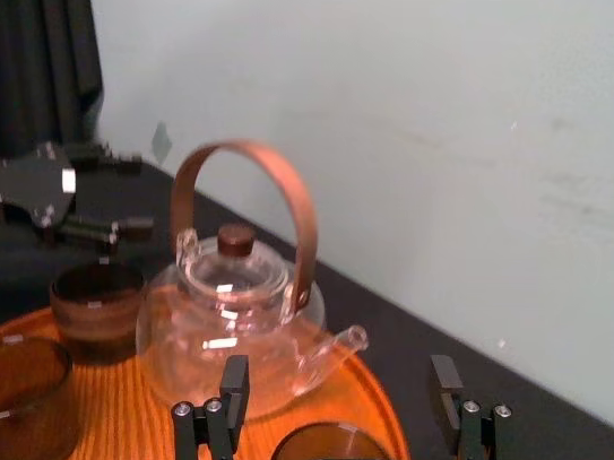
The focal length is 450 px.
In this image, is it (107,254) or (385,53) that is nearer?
(107,254)

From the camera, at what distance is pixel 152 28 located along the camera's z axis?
28.92 inches

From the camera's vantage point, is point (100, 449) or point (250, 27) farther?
point (250, 27)

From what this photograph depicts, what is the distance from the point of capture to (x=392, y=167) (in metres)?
0.459

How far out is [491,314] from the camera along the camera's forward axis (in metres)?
0.413

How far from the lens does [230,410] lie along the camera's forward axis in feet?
0.509

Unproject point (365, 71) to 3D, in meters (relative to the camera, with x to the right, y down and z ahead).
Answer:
(0.061, -0.164, 0.459)

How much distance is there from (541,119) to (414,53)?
0.134m

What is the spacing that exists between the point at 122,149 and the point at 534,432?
85.9 cm

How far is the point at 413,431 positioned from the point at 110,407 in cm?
21.8

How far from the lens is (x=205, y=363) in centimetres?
29.1

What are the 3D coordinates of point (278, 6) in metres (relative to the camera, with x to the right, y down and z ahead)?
(-0.033, -0.264, 0.526)

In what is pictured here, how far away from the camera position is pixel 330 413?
1.072ft

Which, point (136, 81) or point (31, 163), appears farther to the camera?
point (136, 81)

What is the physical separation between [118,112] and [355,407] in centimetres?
78.6

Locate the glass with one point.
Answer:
(320, 447)

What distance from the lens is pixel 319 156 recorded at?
1.740 feet

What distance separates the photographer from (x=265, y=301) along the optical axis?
0.301m
